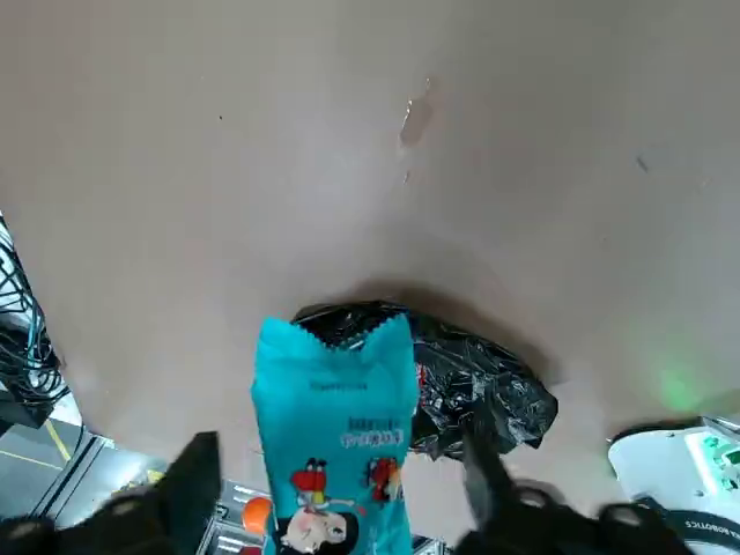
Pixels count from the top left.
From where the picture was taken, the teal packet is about 209 millimetres away.
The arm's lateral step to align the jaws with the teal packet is 8 millimetres to the left.
